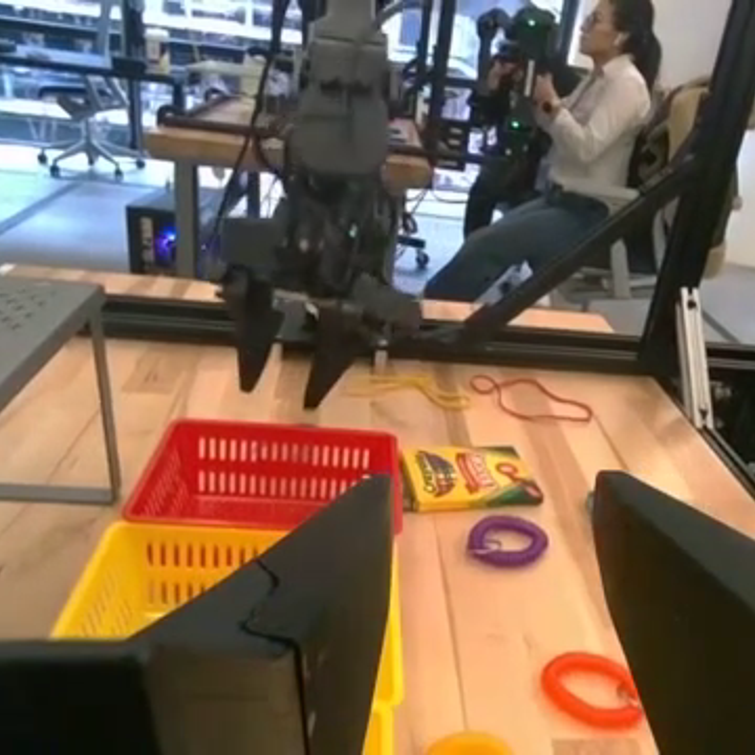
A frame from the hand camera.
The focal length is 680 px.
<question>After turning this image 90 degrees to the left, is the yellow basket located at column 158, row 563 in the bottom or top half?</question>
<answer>bottom</answer>
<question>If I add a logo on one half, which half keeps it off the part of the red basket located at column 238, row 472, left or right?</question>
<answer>right</answer>
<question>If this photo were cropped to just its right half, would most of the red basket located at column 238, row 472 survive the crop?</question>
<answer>no</answer>
